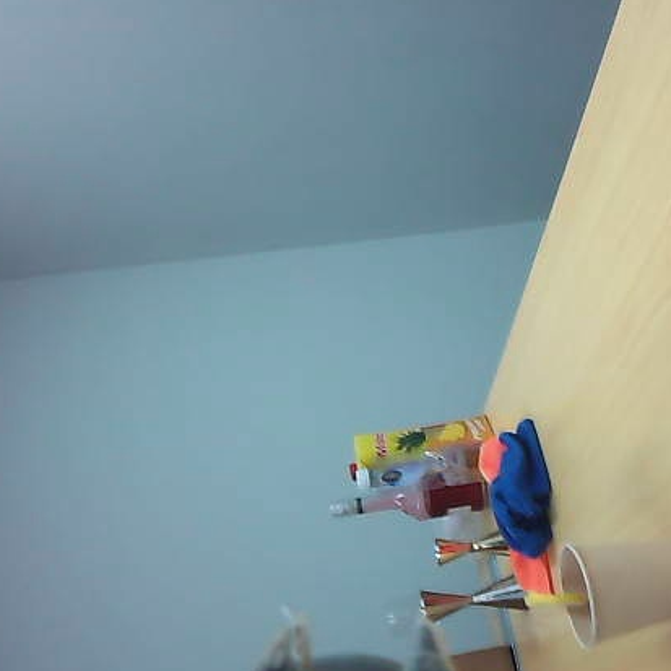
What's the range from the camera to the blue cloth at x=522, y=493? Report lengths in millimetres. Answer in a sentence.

Measured from the camera, the blue cloth at x=522, y=493 is 925 mm away.

